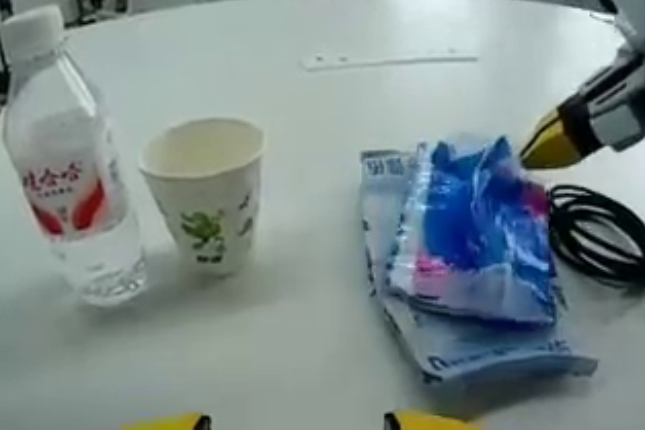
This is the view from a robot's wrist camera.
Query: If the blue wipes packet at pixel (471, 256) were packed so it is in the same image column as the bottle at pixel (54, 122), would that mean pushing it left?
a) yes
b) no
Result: a) yes
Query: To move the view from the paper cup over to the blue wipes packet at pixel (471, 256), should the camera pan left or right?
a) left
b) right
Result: b) right
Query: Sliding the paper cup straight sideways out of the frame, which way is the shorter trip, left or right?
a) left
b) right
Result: a) left
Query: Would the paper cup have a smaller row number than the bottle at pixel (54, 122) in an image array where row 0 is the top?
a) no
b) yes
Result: a) no
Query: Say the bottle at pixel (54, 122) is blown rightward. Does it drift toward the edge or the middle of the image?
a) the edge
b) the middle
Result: b) the middle
